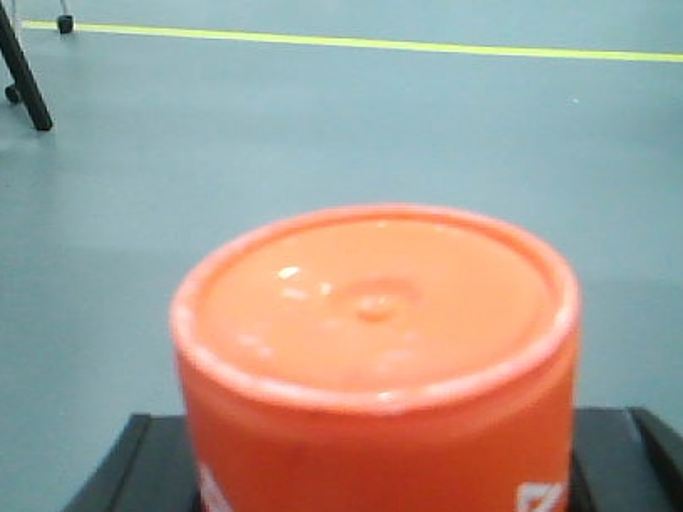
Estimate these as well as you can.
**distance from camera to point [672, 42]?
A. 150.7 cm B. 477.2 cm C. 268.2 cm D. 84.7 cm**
C. 268.2 cm

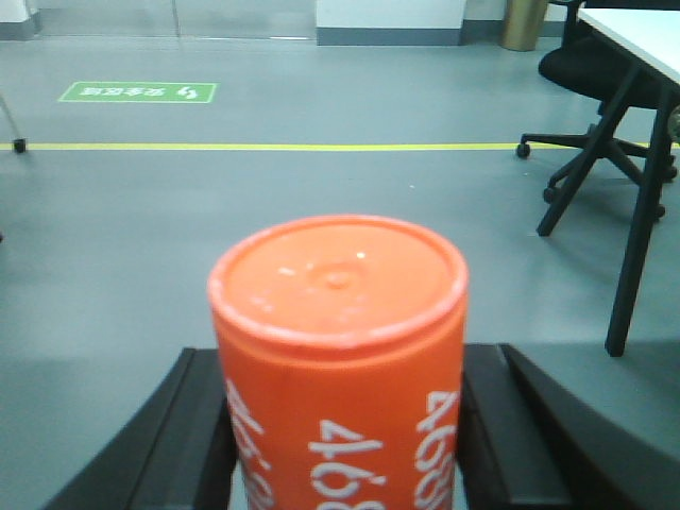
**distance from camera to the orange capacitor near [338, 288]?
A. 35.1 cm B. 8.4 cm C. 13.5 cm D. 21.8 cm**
B. 8.4 cm

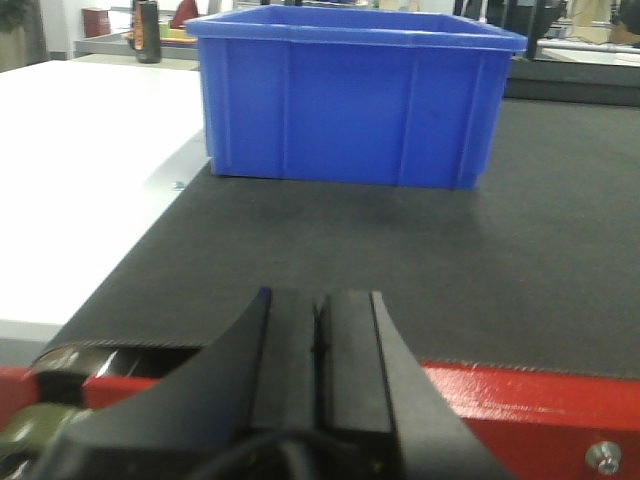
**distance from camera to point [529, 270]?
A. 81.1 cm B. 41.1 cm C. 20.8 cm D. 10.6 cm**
B. 41.1 cm

